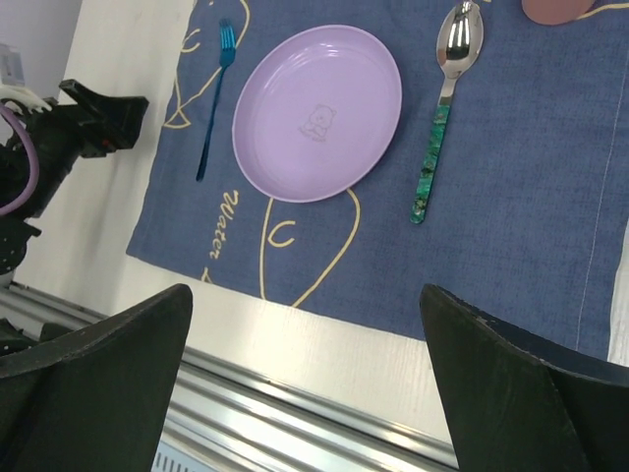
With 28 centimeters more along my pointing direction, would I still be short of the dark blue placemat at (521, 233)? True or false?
False.
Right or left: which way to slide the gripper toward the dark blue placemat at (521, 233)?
right
